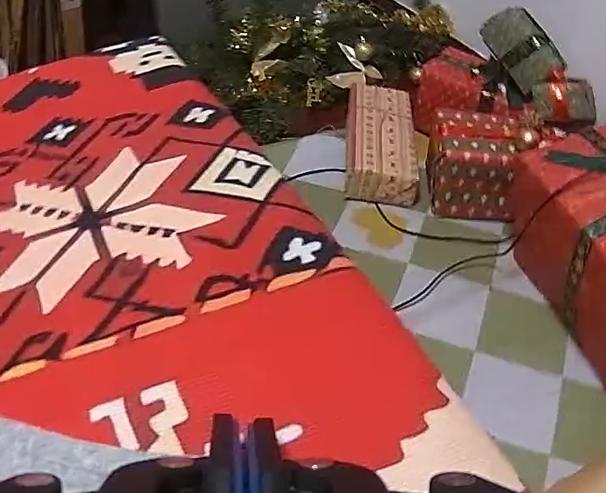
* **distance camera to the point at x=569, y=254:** 0.774 metres
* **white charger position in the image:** not found
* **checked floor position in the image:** x=490, y=329
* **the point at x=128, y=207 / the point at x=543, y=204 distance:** 0.685 metres
